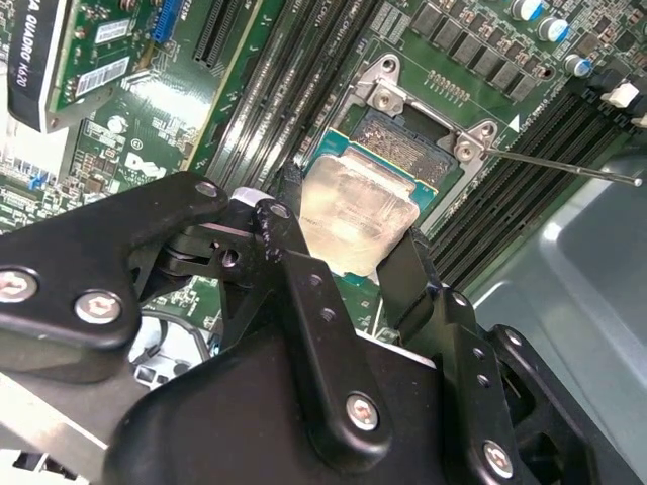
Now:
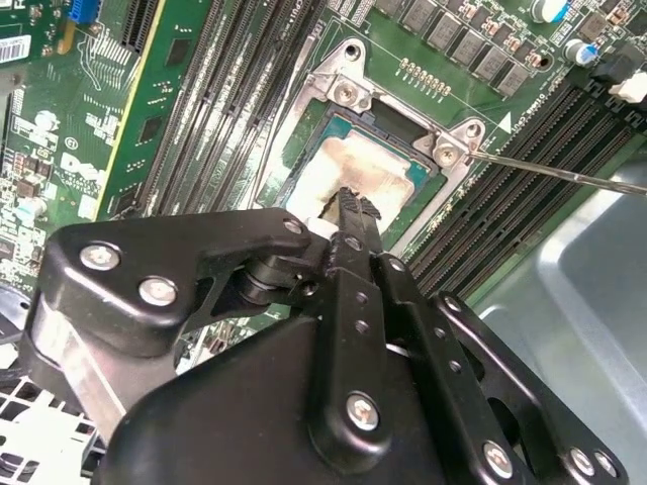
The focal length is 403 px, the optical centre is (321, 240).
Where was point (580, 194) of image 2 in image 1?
[575, 183]
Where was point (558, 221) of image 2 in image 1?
[557, 207]
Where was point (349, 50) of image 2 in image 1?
[386, 63]
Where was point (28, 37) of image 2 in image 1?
[128, 58]
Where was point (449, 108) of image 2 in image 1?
[468, 112]
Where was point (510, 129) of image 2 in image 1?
[518, 129]
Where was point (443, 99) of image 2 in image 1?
[463, 104]
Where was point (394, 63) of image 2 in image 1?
[423, 74]
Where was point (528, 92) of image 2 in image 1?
[534, 98]
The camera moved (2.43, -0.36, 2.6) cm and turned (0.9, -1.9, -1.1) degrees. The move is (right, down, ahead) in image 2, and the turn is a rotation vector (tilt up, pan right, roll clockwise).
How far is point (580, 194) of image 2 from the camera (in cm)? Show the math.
Same point in image 1: (575, 183)
Lens distortion: small
Without the rotation = (575, 183) rotated by (-0.9, 1.9, 1.1) degrees = (595, 193)
Parallax in x = 595 - 580 = 15 px
Pixels from centre = 595 - 321 = 274 px
Depth = (focal length * move right - pixels from centre * move ahead) / parallax = (403 * 2.43 - 274 * 2.6) / 15 = (979.29 - 712.4) / 15 = 266.89 / 15 = 17.8 cm
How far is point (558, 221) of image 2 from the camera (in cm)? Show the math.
Same point in image 1: (557, 207)
Lens distortion: small
Without the rotation = (557, 207) rotated by (-0.9, 1.9, 1.1) degrees = (576, 218)
Parallax in x = 576 - 558 = 18 px
Pixels from centre = 576 - 321 = 255 px
Depth = (focal length * move right - pixels from centre * move ahead) / parallax = (403 * 2.43 - 255 * 2.6) / 18 = (979.29 - 663) / 18 = 316.29 / 18 = 17.6 cm
